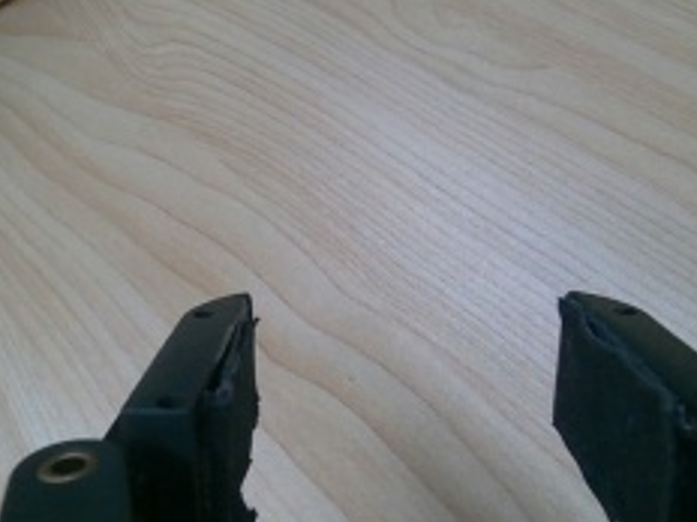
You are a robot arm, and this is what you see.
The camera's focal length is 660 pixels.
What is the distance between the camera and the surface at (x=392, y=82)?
22.9 cm
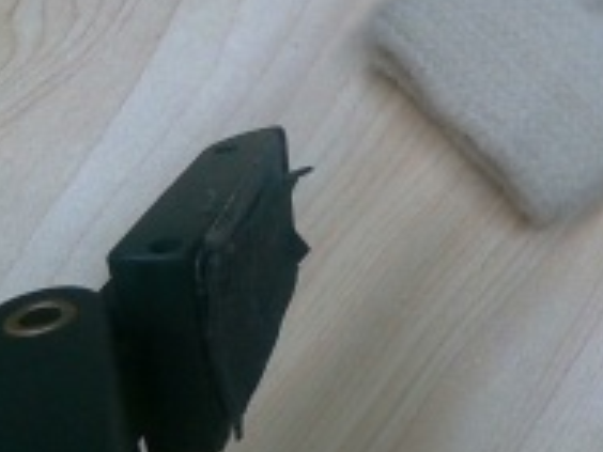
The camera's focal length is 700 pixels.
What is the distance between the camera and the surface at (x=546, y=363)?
17.0 cm
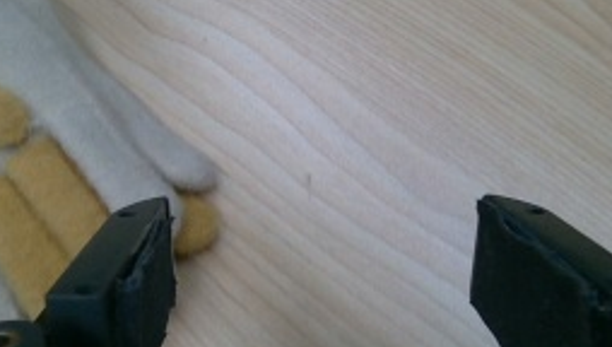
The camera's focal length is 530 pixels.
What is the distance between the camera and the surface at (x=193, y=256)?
17.3 cm
